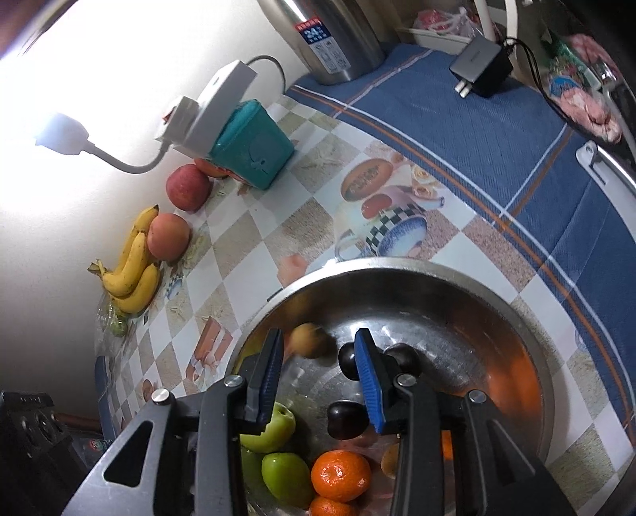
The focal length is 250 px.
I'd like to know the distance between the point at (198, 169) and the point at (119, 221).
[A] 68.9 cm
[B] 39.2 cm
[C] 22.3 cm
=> C
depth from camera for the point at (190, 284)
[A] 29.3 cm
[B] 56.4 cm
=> A
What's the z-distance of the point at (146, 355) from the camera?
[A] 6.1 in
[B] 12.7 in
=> B
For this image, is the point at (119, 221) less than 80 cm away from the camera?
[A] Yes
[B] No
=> A
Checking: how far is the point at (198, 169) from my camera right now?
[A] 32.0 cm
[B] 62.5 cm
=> A
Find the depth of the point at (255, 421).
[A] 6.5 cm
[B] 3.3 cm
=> A
